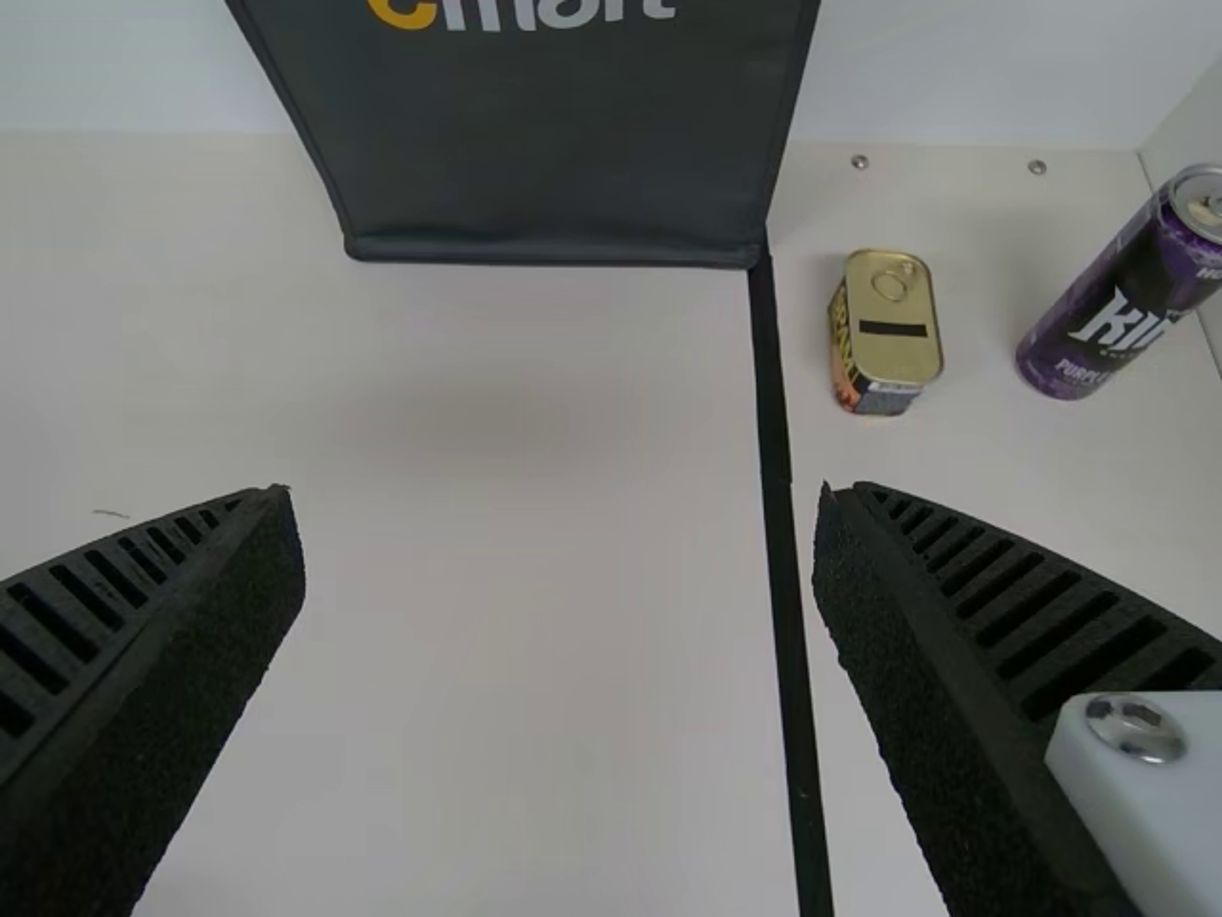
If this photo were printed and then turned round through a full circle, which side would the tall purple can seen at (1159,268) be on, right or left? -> right
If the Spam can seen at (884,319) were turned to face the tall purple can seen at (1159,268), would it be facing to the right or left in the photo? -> right
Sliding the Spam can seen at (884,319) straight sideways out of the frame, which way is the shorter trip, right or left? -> right
